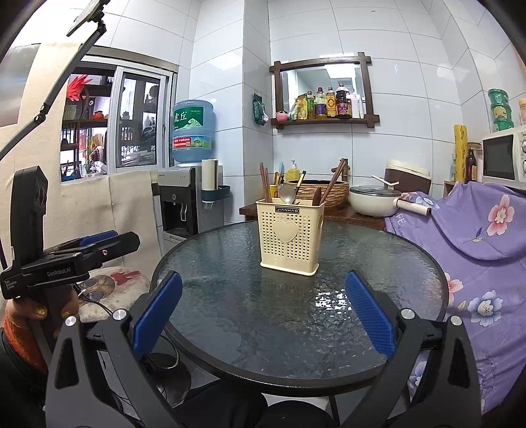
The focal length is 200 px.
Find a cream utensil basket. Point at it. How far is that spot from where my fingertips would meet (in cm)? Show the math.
Where the fingertips would meet: pixel (264, 268), depth ~ 12.9 cm
Cream utensil basket: pixel (289, 229), depth ~ 42.1 cm
Forward = object depth - fingertip depth = 42.1 - 12.9 = 29.2 cm
Right of the fingertips ~ 5.5 cm
Down from the fingertips ~ -0.1 cm
Distance = sqrt(forward**2 + right**2 + down**2) = sqrt(29.2**2 + 5.5**2 + (-0.1)**2) = 29.7 cm
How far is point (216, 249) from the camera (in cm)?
58.6
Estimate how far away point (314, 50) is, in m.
1.15
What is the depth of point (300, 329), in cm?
26.9
